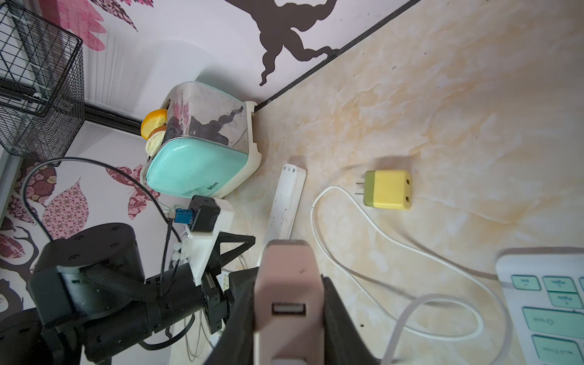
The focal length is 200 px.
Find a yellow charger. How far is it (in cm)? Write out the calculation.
Location: (388, 184)
Edge pixels: (387, 208), (388, 170)
Apparent span = sqrt((388 - 387)^2 + (208 - 170)^2) = 38 px
Physical span: about 4.1 cm
Distance = focal length * physical span / apparent span = 200 * 4.1 / 38 = 21.6 cm
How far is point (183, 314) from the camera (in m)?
0.24
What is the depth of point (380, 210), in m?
0.26
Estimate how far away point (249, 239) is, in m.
0.35
